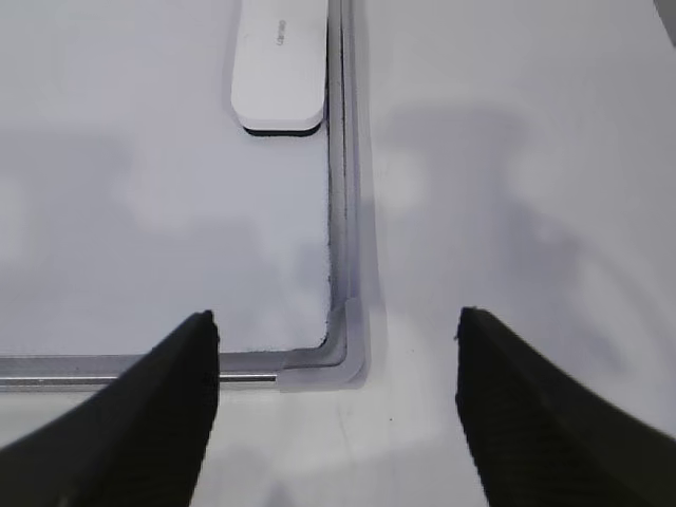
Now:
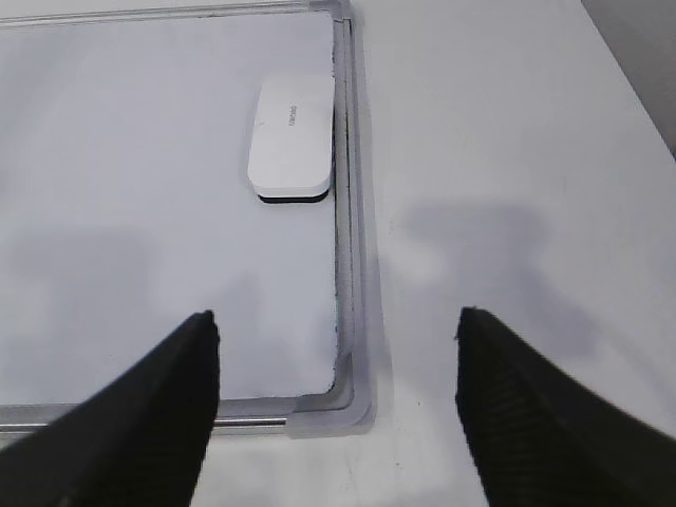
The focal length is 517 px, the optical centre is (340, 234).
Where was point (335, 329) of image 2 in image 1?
[328, 279]
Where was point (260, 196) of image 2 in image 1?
[245, 129]
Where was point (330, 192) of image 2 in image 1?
[322, 125]
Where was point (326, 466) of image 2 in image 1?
[318, 420]
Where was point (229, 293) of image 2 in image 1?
[214, 237]
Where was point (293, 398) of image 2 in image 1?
[283, 353]
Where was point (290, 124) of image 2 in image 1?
[279, 43]
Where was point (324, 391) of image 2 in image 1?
[316, 345]
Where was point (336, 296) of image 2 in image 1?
[329, 244]
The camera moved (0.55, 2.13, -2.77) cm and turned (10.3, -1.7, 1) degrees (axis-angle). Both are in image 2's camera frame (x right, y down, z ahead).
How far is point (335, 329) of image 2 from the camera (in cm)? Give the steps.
Match in image 1: (328, 279)
Lens distortion: small
With the camera's turn undone = (328, 279) rotated by (-10.3, 1.7, -1) degrees = (345, 375)
Shift in y = 375 - 329 = 46 px
Pixels from centre = 375 - 234 = 141 px
Depth = (focal length * move down - pixels from centre * move ahead) / shift = (517 * 2.13 - 141 * (-2.77)) / 46 = (1101.21 - (-390.57)) / 46 = 1491.78 / 46 = 32.4 cm
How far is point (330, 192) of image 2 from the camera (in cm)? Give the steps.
Match in image 1: (322, 125)
Lens distortion: small
With the camera's turn undone = (322, 125) rotated by (-10.3, 1.7, -1) degrees = (337, 220)
Shift in y = 220 - 192 = 28 px
Pixels from centre = 220 - 234 = -14 px
Depth = (focal length * move down - pixels from centre * move ahead) / shift = (517 * 2.13 - (-14) * (-2.77)) / 28 = (1101.21 - 38.78) / 28 = 1062.43 / 28 = 37.9 cm
